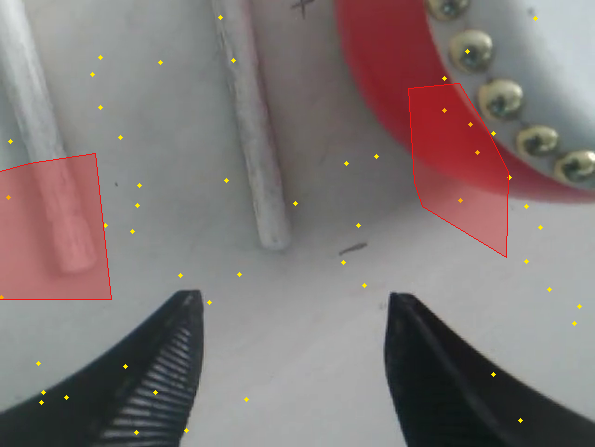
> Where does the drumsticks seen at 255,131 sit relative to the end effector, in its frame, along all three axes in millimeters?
18 left, then 33 up, then 90 forward
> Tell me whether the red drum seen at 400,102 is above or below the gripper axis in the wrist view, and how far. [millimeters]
52 up
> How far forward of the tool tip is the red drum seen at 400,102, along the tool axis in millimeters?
34
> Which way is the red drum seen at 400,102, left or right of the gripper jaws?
right
